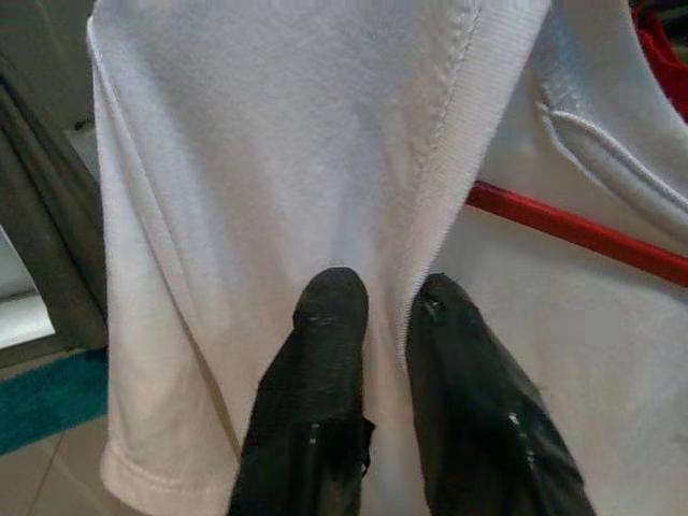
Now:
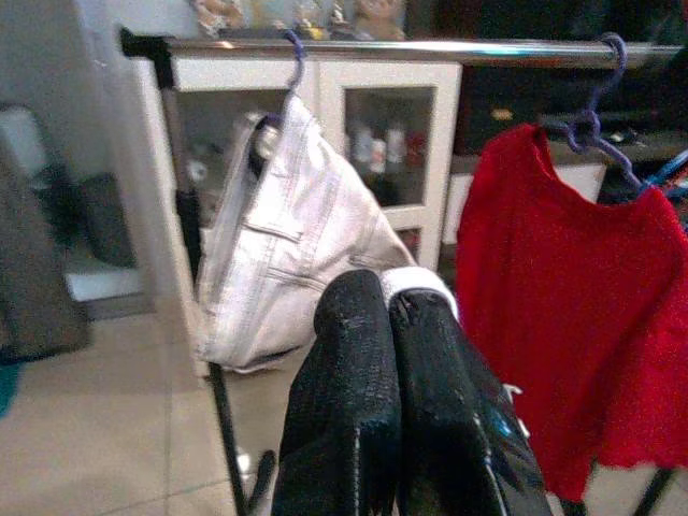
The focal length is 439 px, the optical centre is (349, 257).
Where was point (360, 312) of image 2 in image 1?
on the gripper
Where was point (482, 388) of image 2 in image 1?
on the gripper
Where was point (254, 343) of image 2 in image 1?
hidden
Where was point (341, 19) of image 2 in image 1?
out of view
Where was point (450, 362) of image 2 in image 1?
on the gripper
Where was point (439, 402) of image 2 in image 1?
on the gripper
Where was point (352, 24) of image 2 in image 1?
out of view
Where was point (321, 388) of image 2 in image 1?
on the gripper
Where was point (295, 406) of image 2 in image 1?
on the gripper
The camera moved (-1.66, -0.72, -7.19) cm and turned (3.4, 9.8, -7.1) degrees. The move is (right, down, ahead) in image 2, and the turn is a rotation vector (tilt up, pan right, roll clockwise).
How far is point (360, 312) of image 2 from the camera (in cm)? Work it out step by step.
Match in image 1: it moves with the camera, so can't triangulate
Depth ≈ 7.6 cm
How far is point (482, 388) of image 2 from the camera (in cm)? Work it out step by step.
Match in image 1: it moves with the camera, so can't triangulate
Depth ≈ 6.3 cm
